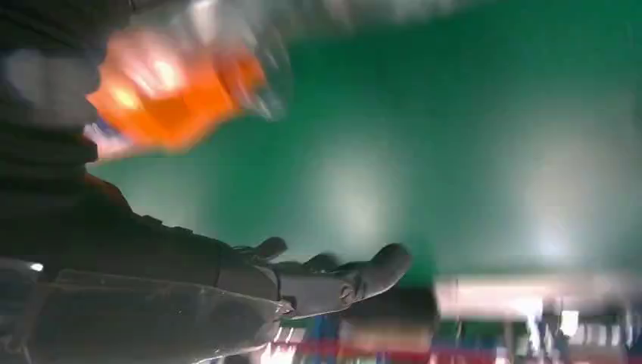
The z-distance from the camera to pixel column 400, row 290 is seven hundred forty-eight millimetres.
